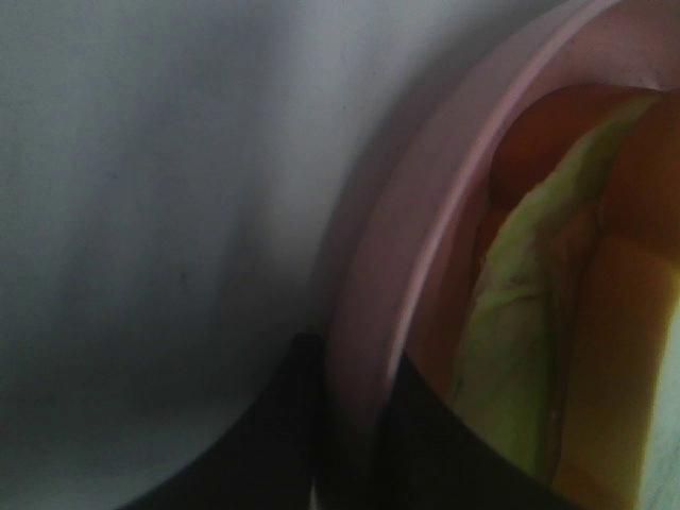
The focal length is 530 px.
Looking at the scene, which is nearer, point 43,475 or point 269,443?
point 269,443

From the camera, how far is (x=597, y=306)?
119 mm

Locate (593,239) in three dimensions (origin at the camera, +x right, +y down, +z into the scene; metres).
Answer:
(0.057, 0.001, 0.121)

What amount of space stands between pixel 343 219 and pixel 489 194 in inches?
1.46

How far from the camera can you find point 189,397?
109 millimetres

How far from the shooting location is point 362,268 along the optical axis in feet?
0.319

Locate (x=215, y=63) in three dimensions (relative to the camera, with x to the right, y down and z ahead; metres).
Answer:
(-0.023, -0.032, 0.097)

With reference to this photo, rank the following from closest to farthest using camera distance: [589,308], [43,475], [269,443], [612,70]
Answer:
1. [269,443]
2. [43,475]
3. [589,308]
4. [612,70]

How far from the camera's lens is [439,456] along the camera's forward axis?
0.071 metres

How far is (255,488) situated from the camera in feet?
0.205

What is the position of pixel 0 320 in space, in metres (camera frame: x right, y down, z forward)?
(-0.054, 0.013, 0.085)

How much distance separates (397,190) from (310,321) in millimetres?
41

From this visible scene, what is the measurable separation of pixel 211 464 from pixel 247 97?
66mm

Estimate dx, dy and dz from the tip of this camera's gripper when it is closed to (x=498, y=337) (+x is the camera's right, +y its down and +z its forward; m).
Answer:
(0.038, -0.007, 0.006)

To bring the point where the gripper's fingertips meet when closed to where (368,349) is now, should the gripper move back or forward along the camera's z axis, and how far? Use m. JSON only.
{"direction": "back", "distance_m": 0.030}

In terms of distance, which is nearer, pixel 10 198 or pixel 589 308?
pixel 10 198

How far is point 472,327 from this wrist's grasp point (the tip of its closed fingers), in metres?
0.033

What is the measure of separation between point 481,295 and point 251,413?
6.4 cm

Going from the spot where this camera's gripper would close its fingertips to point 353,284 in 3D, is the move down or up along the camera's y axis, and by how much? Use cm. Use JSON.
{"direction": "up", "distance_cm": 2.2}

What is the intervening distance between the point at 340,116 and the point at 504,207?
4.4cm

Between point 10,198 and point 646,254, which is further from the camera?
point 646,254

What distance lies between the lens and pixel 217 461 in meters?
0.069

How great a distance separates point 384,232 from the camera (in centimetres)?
9.6

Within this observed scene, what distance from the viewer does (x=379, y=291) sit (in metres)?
0.091

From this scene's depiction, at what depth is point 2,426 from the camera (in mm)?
89

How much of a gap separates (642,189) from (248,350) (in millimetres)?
90

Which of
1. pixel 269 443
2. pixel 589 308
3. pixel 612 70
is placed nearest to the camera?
pixel 269 443
